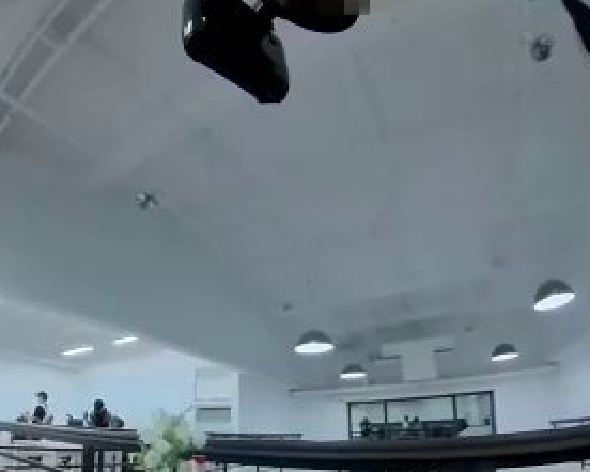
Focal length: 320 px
Q: What's the distance to the spot at pixel 315,212 from the camera position in metres?
A: 4.32
Q: Next: the spot at pixel 439,282 or the spot at pixel 212,165, which is closer to the camera?
A: spot at pixel 212,165
Q: Would you say the spot at pixel 400,248 is behind the spot at pixel 30,75, depth-wise, from the camera's view? Return a boolean.
A: True
